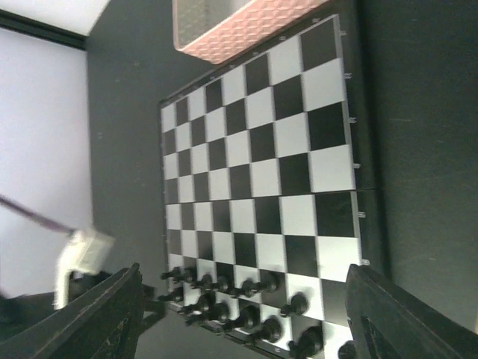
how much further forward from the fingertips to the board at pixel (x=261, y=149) Around 0.176 m forward.
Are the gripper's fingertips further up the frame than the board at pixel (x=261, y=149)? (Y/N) N.
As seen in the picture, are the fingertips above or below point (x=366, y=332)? The fingertips appear above point (x=366, y=332) in the picture.
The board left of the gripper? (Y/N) N
